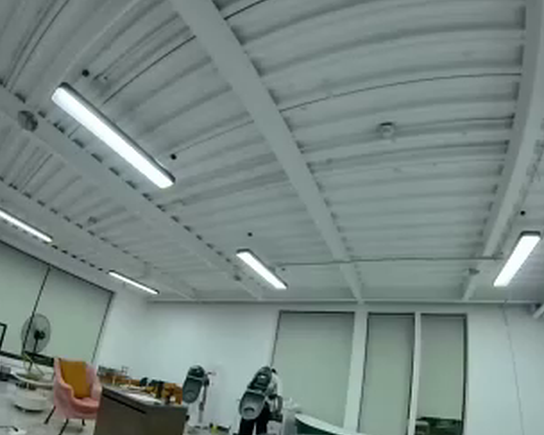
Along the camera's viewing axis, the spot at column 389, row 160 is 2237 mm out.
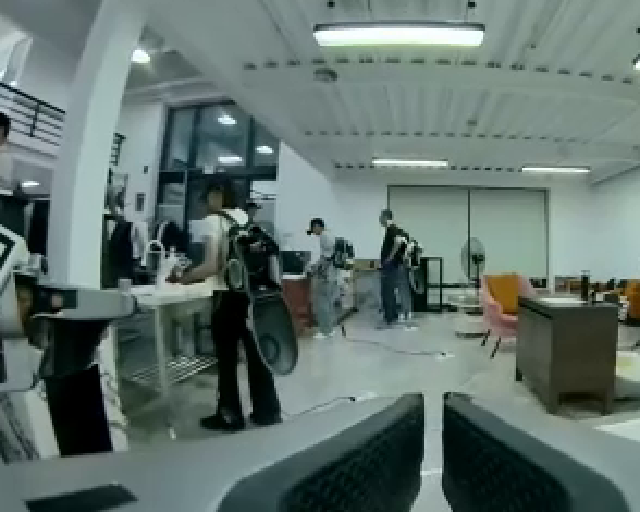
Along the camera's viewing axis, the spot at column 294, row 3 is 2183 mm out.
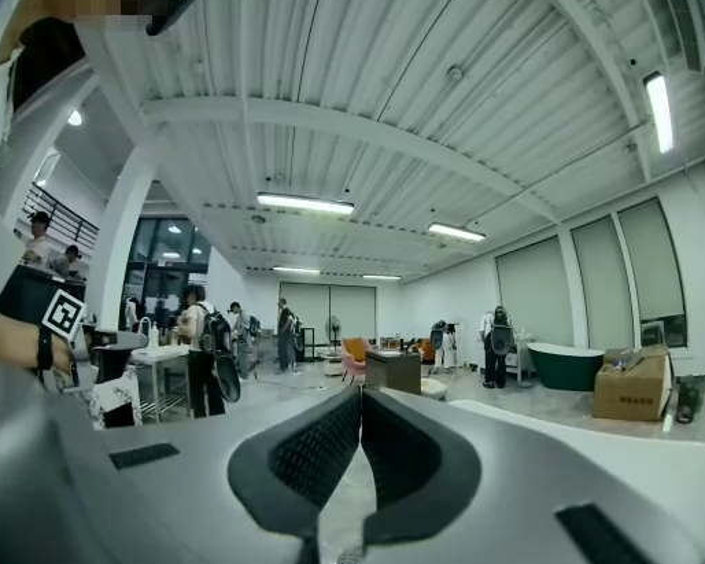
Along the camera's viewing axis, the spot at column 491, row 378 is 2921 mm out.
